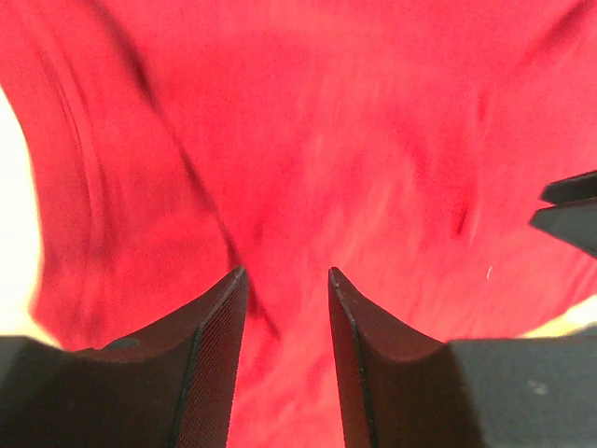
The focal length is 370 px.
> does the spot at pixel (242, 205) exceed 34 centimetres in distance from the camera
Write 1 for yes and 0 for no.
0
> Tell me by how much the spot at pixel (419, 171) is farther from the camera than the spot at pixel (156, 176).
The spot at pixel (419, 171) sits 7.5 centimetres further back.
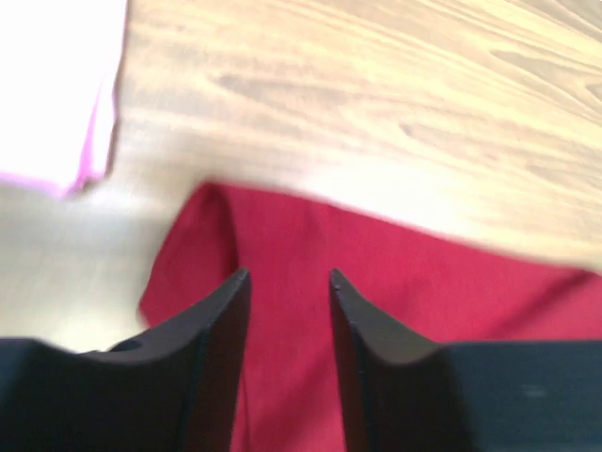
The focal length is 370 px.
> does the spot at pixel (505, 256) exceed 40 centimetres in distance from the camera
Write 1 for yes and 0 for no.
0
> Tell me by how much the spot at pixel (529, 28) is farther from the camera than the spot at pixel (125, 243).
The spot at pixel (529, 28) sits 7.0 centimetres further back.
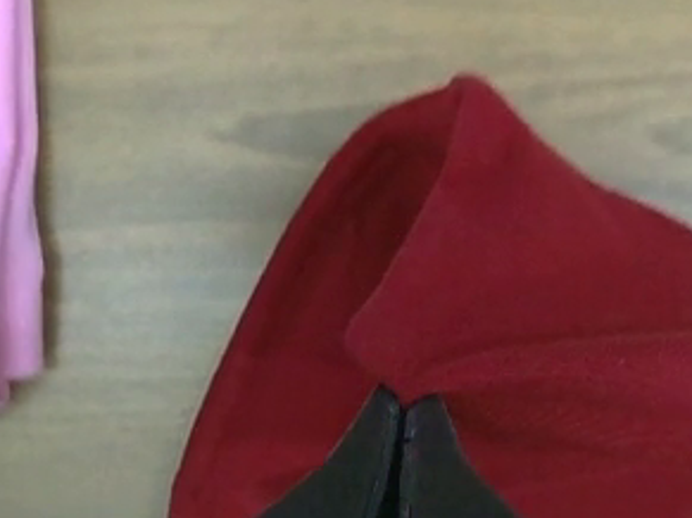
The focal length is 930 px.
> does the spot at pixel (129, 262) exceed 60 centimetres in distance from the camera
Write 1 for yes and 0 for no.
0
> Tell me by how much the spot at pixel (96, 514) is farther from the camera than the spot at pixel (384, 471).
The spot at pixel (96, 514) sits 15.1 centimetres further back.
